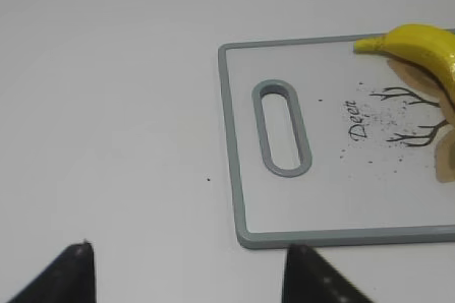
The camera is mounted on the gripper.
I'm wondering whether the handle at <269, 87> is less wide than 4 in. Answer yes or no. Yes.
